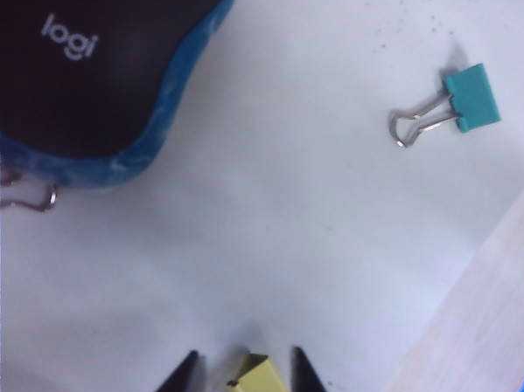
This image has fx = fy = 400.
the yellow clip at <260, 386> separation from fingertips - 5 cm
